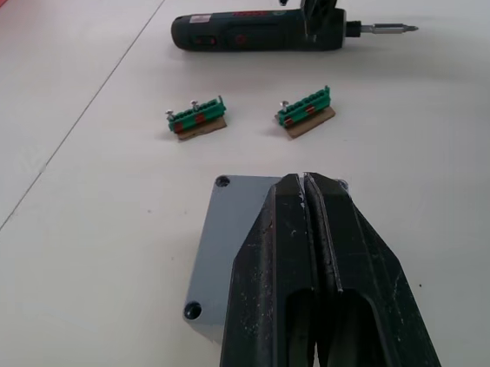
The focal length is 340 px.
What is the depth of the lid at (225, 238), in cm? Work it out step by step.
Real size ≈ 7.4 cm
Opposite edges: (194, 324), (249, 176)
Size in pixels = √((249 − 194)² + (324 − 176)²) = 158 px
Distance = focal length × real size ÷ size in pixels = 340 × 7.4 ÷ 158 = 15.9 cm
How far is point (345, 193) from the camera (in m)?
0.08
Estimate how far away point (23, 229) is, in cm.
24.1
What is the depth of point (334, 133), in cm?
27.0
